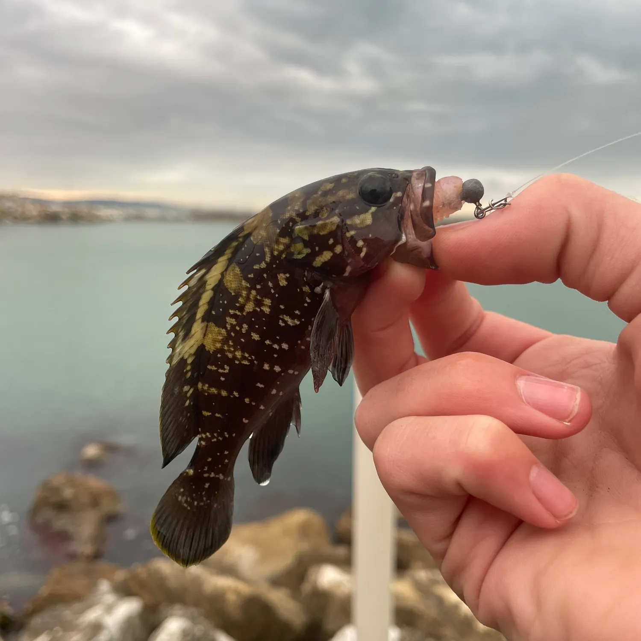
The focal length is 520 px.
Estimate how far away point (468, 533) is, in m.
0.66
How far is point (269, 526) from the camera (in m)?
2.07
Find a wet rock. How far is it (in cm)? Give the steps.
Position in the image: (270, 546)
Edges: (202, 566), (325, 525)
Span in pixels = √((325 - 202)² + (566 - 525)²) = 130 px
Real span ≈ 50.0 cm
Distance = focal length × real span / span in pixels = 520 × 50.0 / 130 = 200.0 cm
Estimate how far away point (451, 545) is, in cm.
67.4
